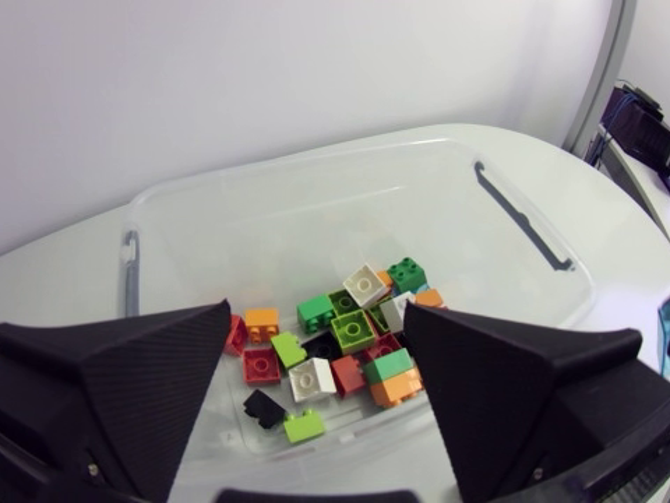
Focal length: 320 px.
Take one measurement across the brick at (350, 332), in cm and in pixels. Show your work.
Actual size ≈ 3.5 cm
Opposite edges: (336, 340), (370, 323)
Size in the image = sqrt((370 - 336)^2 + (340 - 323)^2) = 38 px
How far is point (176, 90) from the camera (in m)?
0.381
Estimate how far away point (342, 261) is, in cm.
30.0
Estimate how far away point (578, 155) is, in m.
0.648
